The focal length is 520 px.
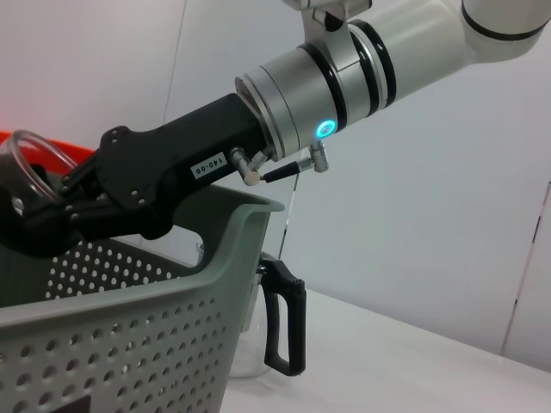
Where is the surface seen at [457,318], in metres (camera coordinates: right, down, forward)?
(0.296, 0.172, 0.836)

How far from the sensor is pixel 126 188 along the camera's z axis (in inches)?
12.07

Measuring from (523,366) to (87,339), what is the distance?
0.719 meters

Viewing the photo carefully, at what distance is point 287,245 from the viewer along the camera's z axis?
3.147ft

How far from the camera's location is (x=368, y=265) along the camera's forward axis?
896mm

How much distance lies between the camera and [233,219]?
27.3 cm

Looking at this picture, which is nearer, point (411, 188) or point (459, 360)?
point (459, 360)

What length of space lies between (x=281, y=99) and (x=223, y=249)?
0.327ft

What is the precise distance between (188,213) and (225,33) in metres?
0.366

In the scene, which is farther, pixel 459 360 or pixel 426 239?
pixel 426 239

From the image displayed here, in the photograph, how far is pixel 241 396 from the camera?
0.489 meters

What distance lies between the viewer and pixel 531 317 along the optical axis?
31.09 inches

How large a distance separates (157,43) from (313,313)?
0.441m

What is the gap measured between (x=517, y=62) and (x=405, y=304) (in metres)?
0.414

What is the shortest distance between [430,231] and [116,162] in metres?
0.645

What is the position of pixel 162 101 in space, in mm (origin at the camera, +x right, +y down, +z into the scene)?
(-137, -137, 665)

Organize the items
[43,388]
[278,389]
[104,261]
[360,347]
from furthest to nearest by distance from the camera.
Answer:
1. [360,347]
2. [278,389]
3. [104,261]
4. [43,388]

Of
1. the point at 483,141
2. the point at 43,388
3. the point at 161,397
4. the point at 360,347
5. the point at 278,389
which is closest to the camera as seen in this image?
the point at 43,388

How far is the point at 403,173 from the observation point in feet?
2.855

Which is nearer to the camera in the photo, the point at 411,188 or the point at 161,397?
the point at 161,397

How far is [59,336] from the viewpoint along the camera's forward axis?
19.0 centimetres

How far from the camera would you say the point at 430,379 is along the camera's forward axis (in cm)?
63.5

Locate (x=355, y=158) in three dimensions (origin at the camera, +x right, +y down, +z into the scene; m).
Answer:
(0.146, -0.089, 0.904)
